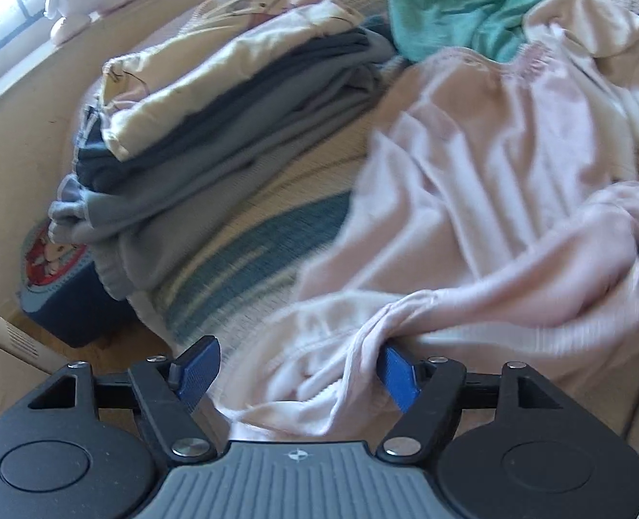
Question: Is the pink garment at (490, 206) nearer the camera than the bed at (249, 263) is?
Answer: Yes

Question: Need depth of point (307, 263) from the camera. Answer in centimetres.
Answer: 22.3 centimetres

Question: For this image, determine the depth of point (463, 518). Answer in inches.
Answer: 1.6 inches

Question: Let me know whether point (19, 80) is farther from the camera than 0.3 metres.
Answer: Yes

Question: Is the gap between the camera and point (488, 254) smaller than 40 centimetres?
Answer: Yes

